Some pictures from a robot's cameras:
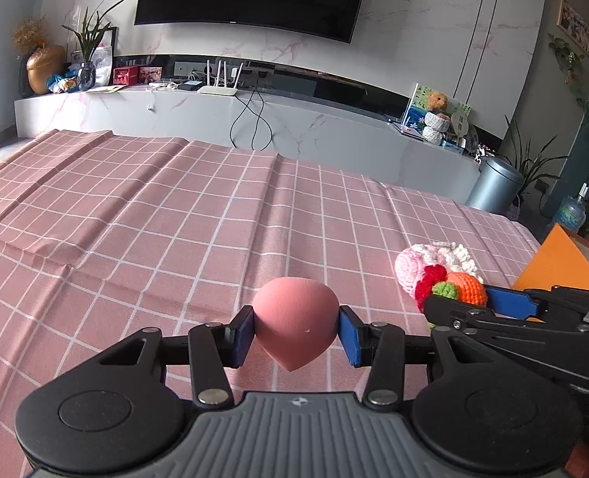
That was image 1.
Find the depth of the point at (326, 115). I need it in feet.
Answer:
4.3ft.
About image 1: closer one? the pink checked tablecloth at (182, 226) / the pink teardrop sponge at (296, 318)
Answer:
The pink teardrop sponge.
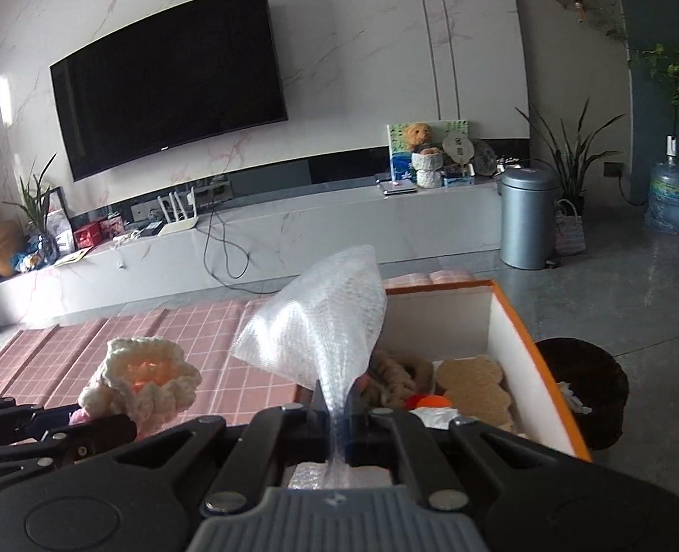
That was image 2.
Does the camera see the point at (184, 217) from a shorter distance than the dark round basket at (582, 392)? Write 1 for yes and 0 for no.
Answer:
0
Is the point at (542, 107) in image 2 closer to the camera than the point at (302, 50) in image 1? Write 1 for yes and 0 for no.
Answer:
0
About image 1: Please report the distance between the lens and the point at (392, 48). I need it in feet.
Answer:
4.1ft.
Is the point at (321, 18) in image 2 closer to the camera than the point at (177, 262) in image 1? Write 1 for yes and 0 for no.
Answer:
0
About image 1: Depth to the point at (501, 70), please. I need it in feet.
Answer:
3.9ft.
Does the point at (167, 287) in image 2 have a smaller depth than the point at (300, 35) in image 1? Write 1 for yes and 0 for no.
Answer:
0
